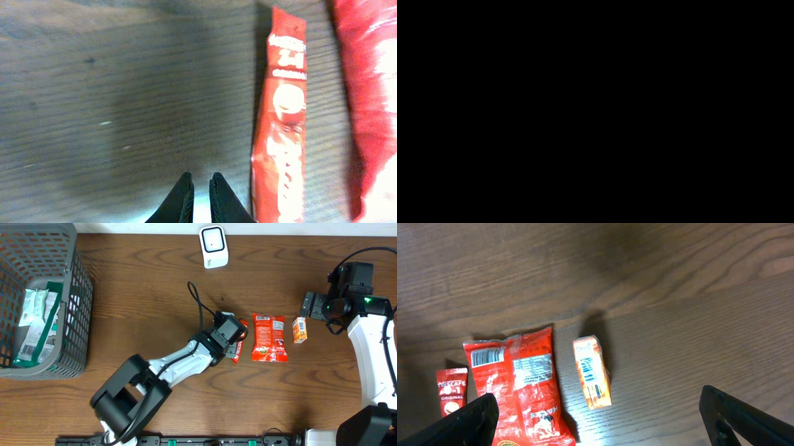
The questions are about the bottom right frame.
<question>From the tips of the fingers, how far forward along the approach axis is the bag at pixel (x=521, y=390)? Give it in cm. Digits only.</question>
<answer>11.3</answer>
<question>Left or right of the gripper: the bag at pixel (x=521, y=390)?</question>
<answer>left</answer>
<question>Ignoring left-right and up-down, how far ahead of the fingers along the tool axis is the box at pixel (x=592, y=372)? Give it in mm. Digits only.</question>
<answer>101</answer>
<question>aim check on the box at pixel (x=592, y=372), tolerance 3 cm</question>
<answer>nope</answer>
